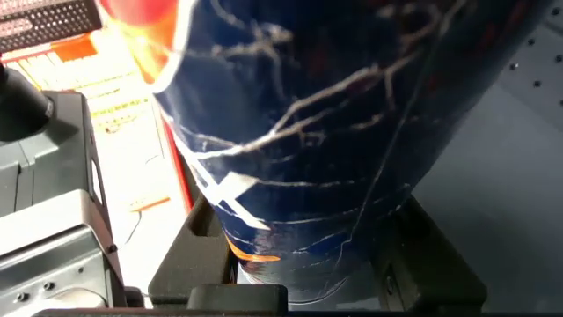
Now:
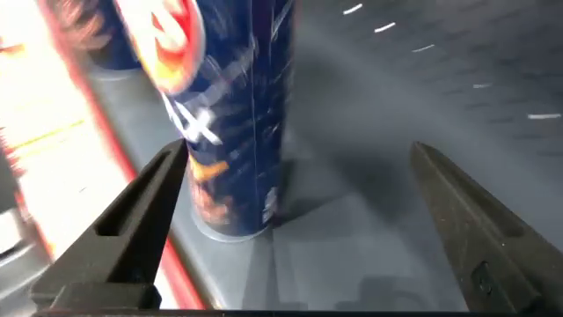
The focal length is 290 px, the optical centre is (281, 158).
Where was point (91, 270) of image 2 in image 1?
on the gripper
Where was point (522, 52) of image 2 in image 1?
out of view
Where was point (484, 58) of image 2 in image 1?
out of view
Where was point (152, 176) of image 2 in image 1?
on the gripper
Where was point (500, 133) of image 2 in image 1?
out of view
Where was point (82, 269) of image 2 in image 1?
on the gripper
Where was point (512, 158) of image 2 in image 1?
out of view
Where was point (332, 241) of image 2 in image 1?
out of view
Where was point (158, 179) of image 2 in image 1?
on the gripper
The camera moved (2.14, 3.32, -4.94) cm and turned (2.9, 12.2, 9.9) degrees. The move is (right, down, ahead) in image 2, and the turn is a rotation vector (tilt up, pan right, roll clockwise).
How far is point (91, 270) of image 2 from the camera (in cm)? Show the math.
In image 1: it moves with the camera, so can't triangulate
Depth by eye ≈ 6.6 cm
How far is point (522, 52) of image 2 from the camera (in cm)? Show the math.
In image 1: out of view, so can't triangulate
Depth by eye ≈ 21.8 cm
